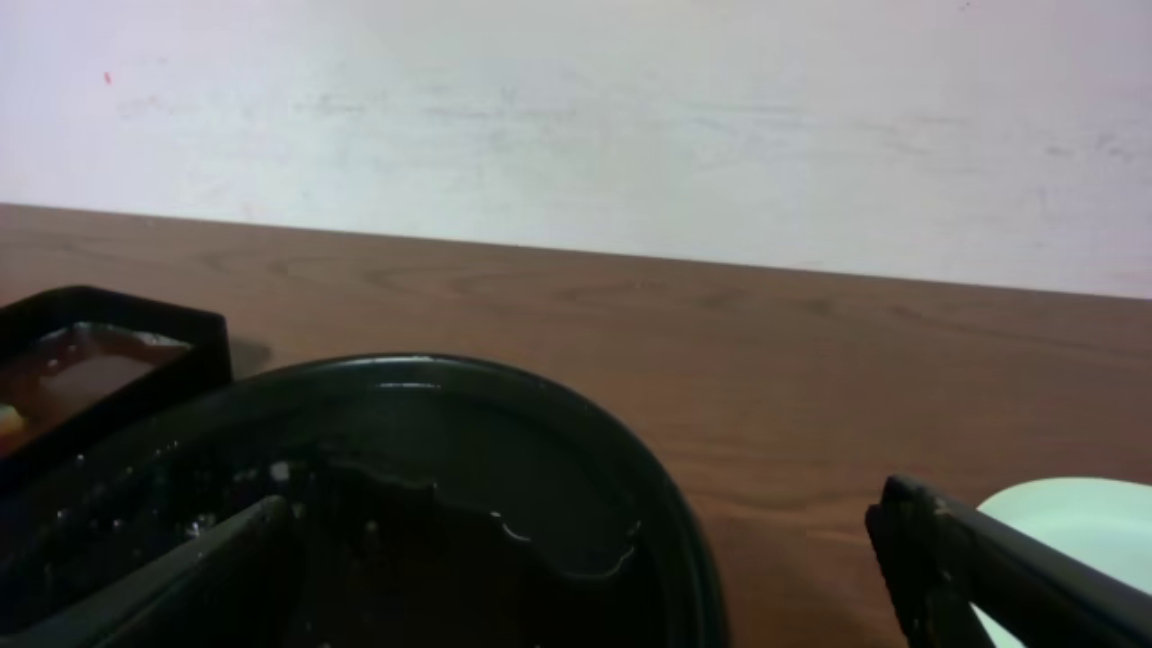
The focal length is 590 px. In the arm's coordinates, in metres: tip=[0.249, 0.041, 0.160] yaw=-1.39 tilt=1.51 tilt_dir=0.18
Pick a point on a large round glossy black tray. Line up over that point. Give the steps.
Large round glossy black tray: pixel (449, 371)
Spot straight below the gripper: below the image
Offset right in the image ≈ -0.084 m
Offset up in the image ≈ 0.263 m
Image right, in the arm's axes = (cos(yaw), sin(yaw)) = (cos(-1.39), sin(-1.39)) = (0.180, -0.984)
Image up, in the arm's axes = (-sin(yaw), cos(yaw)) = (0.984, 0.180)
Move = offset right × image right + offset up × image up = -0.084 × (0.180, -0.984) + 0.263 × (0.984, 0.180) = (0.244, 0.130) m
New position = tip + move = (0.249, 0.041) + (0.244, 0.130) = (0.493, 0.171) m
Length of the move = √(0.244² + 0.130²) = 0.276 m
Already lined up (within 0.02 m)? 0.276 ≥ 0.02, so no
